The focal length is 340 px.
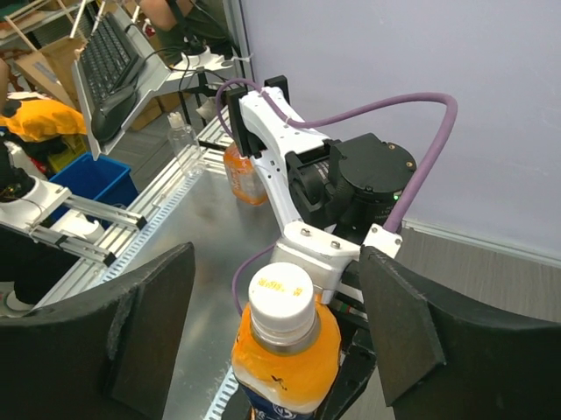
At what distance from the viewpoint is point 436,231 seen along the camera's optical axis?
30.54 inches

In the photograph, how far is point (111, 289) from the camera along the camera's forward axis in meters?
0.090

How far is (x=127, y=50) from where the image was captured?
60.3 centimetres

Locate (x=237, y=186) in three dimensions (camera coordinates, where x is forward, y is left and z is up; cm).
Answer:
(83.0, 10.6, 5.5)

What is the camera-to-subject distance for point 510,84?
0.547 m

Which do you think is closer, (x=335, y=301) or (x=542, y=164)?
(x=335, y=301)

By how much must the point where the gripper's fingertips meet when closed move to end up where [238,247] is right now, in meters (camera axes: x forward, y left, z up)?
(0.644, 0.096, -0.069)

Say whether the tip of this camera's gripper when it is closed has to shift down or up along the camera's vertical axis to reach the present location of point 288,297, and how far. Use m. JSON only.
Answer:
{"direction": "down", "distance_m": 0.020}

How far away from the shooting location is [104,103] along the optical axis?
54.2cm

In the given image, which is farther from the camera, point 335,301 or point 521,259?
point 521,259

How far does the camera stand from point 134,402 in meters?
0.088

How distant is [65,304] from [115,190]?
1626mm

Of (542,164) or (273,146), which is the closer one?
(273,146)

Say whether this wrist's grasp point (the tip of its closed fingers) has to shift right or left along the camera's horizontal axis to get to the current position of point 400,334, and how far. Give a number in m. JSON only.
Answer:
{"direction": "right", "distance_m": 0.036}

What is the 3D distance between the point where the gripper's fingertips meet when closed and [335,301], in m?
0.073

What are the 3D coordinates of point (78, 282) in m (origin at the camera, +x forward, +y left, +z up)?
(0.770, 0.460, -0.165)

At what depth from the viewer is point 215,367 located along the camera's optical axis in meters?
0.619

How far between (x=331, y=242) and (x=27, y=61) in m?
3.253

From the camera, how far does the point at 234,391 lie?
0.587 meters

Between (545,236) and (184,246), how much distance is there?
0.839m

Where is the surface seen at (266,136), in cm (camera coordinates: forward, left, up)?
(44.5, 2.0, 9.4)

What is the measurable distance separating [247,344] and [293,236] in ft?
0.212

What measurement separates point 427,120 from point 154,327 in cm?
66.6

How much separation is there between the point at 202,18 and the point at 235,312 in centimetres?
120.3

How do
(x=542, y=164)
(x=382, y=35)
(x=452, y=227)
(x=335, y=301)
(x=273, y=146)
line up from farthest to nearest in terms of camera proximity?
(x=452, y=227)
(x=542, y=164)
(x=382, y=35)
(x=273, y=146)
(x=335, y=301)

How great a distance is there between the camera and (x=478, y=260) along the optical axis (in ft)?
2.324

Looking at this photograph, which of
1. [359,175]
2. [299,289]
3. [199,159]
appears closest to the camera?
[299,289]
